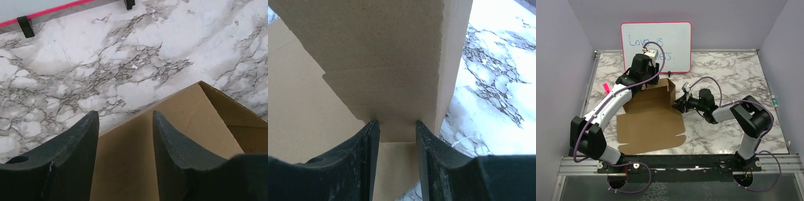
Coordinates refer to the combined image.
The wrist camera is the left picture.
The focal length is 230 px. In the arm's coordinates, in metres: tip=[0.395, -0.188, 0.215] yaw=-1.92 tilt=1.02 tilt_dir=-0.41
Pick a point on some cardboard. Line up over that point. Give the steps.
Cardboard: pixel (196, 116)
Where the gripper would land: (115, 119)
Gap right in the image ≈ 0.053 m
Gap up in the image ≈ 0.000 m
Image right, in the arm's axes = (cos(yaw), sin(yaw)) = (cos(-1.92), sin(-1.92)) = (-0.342, -0.940)
Image up, in the arm's axes = (-sin(yaw), cos(yaw)) = (0.940, -0.342)
Move = gap right × image right + gap up × image up = 0.053 × (-0.342, -0.940) + 0.000 × (0.940, -0.342) = (-0.018, -0.050) m
Goal = tip + move = (0.395, -0.188) + (-0.018, -0.050) = (0.377, -0.238) m
Length of the move = √((-0.018)² + (-0.050)²) = 0.053 m
Lined up before the move (within 0.02 m)? 0.053 ≥ 0.02, so no
